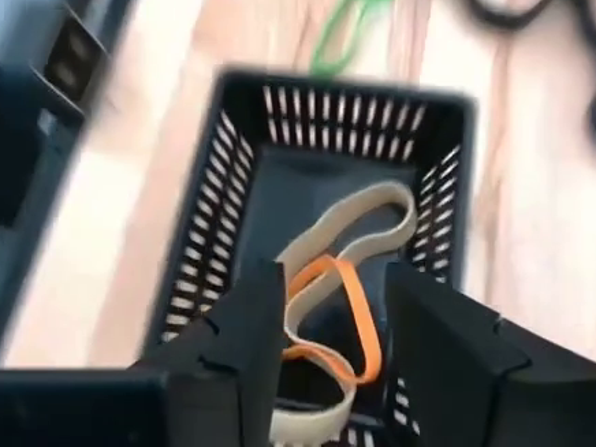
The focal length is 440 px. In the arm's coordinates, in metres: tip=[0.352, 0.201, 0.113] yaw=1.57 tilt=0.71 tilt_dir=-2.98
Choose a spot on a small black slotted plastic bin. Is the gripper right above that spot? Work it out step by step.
Small black slotted plastic bin: at (308, 138)
Where the gripper would land: (343, 316)
Offset right in the image ≈ -0.014 m
Offset up in the image ≈ 0.087 m
Image right, in the arm's axes = (cos(yaw), sin(yaw)) = (cos(1.57), sin(1.57)) = (0.001, 1.000)
Image up, in the arm's axes = (-sin(yaw), cos(yaw)) = (-1.000, 0.001)
Move = offset right * image right + offset up * image up = -0.014 * (0.001, 1.000) + 0.087 * (-1.000, 0.001) = (-0.087, -0.014) m
Target = tip + move = (0.352, 0.201) + (-0.087, -0.014) = (0.265, 0.187) m
Distance to move = sqrt((-0.087)^2 + (-0.014)^2) = 0.088 m
Lined up (within 0.02 m)? 0.088 >= 0.02, so no
